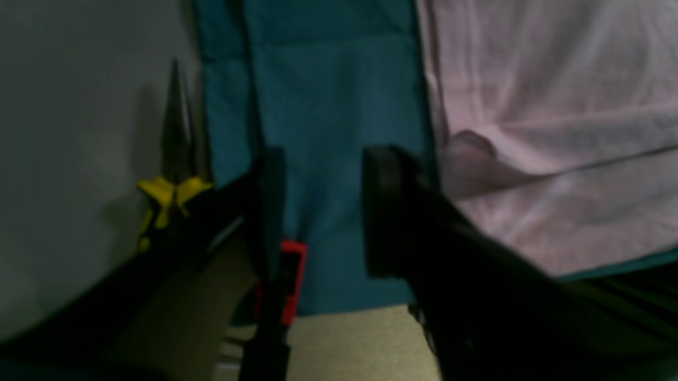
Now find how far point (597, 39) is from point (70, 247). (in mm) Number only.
375

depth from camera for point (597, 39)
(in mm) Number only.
209

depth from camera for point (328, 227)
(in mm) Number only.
208

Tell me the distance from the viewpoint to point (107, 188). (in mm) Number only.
202

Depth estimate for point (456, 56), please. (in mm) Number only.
207

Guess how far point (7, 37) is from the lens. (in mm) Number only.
191

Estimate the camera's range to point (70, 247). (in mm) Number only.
203

